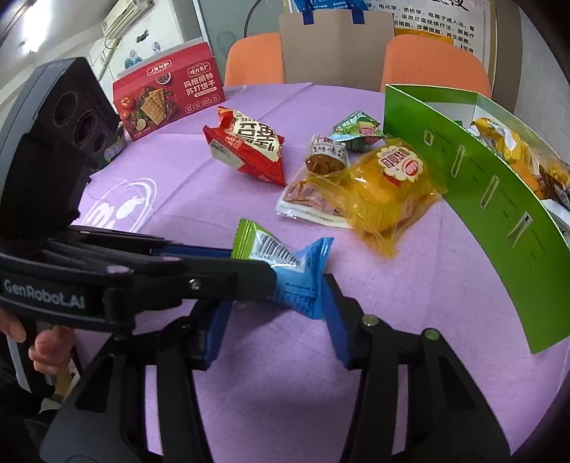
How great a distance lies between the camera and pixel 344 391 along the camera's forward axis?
8.5cm

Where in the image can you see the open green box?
(480, 199)

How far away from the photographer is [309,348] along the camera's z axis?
105 millimetres

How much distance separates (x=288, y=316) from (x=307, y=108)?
30.5cm

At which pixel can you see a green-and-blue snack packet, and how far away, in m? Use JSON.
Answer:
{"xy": [285, 259], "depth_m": 0.118}

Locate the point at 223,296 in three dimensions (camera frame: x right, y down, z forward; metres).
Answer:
(-0.021, 0.029, 0.085)

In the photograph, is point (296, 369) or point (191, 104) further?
point (191, 104)

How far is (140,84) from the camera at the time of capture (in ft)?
1.035

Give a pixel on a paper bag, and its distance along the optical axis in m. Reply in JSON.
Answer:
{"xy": [335, 42], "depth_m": 0.536}

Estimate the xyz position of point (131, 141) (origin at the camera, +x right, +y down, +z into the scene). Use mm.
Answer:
(-322, -185, 391)

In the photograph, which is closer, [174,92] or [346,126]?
[346,126]

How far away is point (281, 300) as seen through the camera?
0.377 feet

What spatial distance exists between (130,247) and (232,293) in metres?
0.074

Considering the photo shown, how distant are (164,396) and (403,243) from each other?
0.157 metres

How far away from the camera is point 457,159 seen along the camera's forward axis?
4.76 inches

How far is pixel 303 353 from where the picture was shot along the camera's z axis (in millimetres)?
104

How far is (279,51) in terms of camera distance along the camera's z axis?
2.259 feet

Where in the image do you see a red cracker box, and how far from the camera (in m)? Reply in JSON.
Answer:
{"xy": [167, 89], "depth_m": 0.345}

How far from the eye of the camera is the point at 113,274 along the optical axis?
0.148ft

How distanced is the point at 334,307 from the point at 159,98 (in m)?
0.476

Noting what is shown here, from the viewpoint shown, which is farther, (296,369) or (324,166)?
(324,166)
